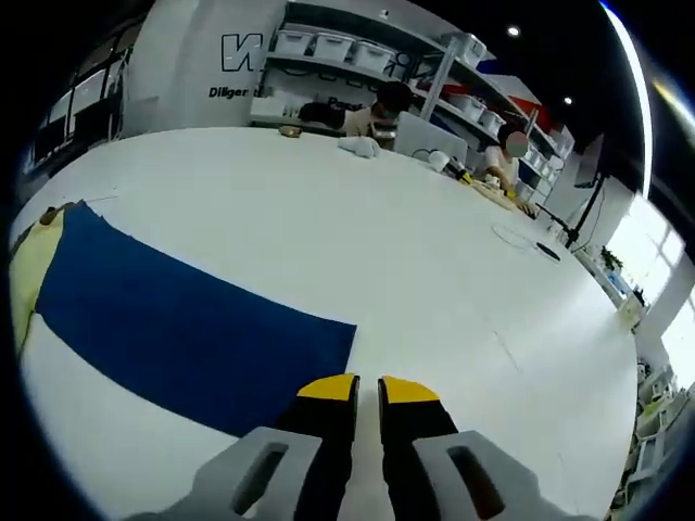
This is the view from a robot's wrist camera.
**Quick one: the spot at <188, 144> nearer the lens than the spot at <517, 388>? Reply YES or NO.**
NO

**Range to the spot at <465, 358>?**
about 15.9 centimetres

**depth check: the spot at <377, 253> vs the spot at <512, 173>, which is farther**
the spot at <512, 173>

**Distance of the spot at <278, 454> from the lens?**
about 5.0 centimetres

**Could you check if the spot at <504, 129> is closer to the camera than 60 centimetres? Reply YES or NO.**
NO

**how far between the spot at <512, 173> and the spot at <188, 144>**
about 201.5 centimetres

